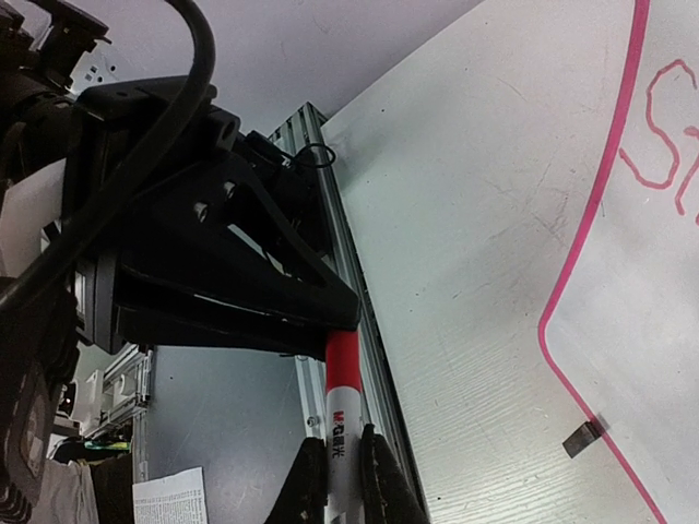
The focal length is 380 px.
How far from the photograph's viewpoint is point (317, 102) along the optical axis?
58.3 centimetres

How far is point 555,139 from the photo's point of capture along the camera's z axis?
11.90 inches

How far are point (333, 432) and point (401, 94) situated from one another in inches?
19.08

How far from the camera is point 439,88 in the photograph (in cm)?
43.4

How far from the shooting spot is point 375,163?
0.460 m

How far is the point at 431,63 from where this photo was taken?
1.519 feet

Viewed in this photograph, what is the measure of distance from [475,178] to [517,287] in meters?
0.124

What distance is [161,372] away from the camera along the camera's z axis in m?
0.639

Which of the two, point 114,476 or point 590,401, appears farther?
point 114,476

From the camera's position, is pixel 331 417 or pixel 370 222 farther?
pixel 370 222

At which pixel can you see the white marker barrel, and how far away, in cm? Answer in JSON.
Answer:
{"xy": [342, 420], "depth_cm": 9.9}

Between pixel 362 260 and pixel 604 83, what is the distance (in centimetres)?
32.2

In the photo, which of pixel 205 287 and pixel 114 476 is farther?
pixel 114 476

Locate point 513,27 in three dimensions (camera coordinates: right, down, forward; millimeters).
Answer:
(222, -304, 387)

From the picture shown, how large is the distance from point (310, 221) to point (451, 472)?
0.331 m

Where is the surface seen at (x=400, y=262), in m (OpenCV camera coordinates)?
(0.058, 0.000, 0.374)

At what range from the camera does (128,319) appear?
4.48 inches

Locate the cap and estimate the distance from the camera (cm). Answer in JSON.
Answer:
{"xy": [342, 355], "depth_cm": 12.2}

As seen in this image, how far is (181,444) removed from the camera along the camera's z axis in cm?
50.7
